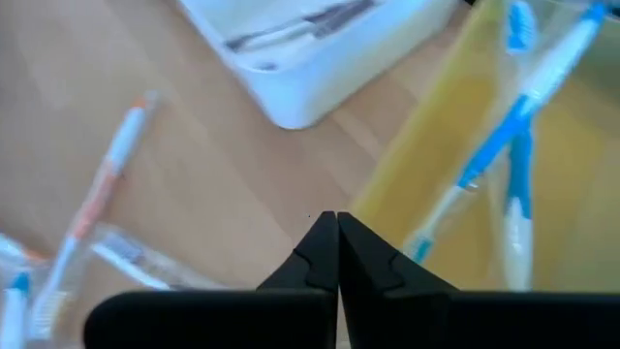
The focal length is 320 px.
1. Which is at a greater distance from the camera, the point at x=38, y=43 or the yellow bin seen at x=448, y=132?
point at x=38, y=43
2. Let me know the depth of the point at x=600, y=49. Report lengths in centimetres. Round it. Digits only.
22
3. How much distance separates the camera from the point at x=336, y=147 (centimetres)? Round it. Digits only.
23
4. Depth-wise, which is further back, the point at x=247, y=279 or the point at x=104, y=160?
point at x=104, y=160
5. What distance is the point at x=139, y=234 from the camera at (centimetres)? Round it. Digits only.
23
